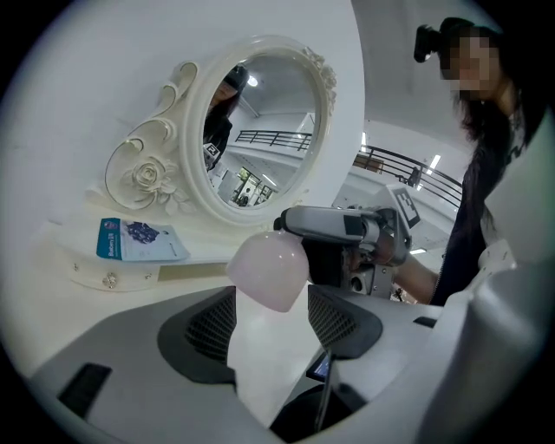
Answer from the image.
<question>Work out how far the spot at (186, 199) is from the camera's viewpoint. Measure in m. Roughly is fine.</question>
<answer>0.27 meters</answer>
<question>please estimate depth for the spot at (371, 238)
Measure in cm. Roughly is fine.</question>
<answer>12 centimeters</answer>
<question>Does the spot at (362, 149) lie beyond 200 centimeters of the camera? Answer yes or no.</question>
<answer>Yes</answer>
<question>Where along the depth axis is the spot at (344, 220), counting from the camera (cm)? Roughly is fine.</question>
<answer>12 centimeters</answer>
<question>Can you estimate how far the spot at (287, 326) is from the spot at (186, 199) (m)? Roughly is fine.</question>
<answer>0.42 meters</answer>
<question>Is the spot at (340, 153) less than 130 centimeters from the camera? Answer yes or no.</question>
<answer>Yes</answer>
